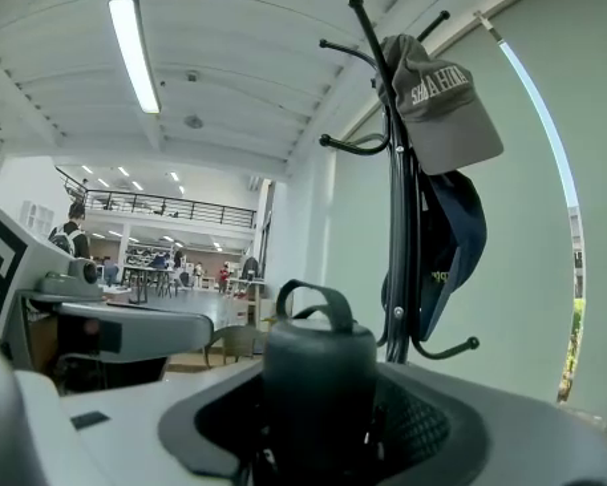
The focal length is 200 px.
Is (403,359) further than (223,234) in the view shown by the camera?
No

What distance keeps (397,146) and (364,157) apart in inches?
55.85

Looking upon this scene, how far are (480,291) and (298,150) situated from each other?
2.579 meters

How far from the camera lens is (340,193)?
1845mm

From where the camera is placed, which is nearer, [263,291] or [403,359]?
[403,359]

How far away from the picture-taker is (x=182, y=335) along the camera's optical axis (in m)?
0.116

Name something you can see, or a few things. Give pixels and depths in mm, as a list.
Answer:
- black folded umbrella (315,420): 73 mm
- grey cap (442,101): 186 mm
- dark cap (453,241): 219 mm

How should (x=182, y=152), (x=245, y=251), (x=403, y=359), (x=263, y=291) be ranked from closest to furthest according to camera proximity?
(x=403, y=359), (x=182, y=152), (x=263, y=291), (x=245, y=251)

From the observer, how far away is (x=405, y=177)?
0.270 meters

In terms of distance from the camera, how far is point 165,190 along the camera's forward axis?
142.93 inches

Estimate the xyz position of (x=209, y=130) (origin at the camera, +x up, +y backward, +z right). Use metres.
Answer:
(1.460, -2.399, -1.235)

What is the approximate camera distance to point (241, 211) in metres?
3.966

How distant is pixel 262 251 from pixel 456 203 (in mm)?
3608

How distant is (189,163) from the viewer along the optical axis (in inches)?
103.69

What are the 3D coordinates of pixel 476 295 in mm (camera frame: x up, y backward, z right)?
(-188, -584, 658)

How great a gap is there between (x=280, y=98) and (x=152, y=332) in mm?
2389

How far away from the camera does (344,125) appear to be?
180.9 cm

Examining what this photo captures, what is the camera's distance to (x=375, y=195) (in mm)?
1329
